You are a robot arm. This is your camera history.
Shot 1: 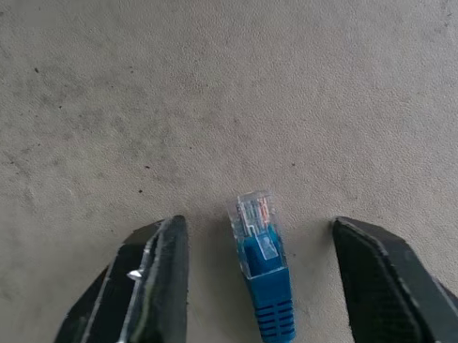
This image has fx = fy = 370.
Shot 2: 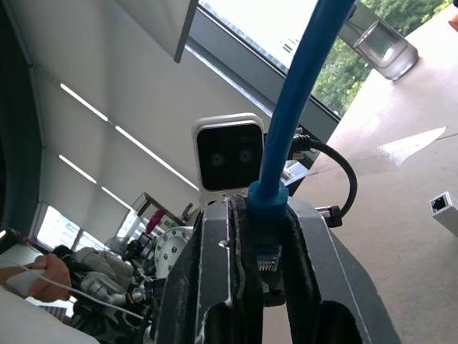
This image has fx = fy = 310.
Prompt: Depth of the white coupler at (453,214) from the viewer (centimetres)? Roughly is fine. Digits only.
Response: 24

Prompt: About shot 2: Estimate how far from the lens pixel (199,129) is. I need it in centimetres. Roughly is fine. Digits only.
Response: 19

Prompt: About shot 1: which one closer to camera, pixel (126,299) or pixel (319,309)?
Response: pixel (126,299)

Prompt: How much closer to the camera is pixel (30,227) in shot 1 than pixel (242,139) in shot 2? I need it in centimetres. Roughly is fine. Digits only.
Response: 10

